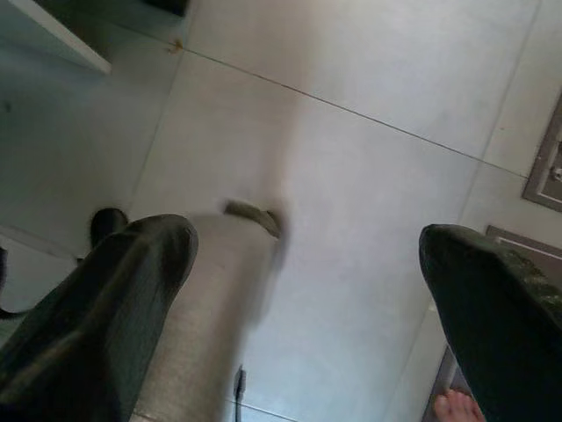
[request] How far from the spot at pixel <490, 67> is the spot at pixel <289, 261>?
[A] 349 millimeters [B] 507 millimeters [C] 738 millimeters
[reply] B
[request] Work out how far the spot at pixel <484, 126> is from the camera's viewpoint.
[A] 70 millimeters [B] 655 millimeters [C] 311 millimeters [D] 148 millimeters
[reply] B
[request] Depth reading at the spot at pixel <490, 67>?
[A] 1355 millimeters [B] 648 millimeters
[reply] B
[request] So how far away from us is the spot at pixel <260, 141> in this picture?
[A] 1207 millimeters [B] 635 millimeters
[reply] B
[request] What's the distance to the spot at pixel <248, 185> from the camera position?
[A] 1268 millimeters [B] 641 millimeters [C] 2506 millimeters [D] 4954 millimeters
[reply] B
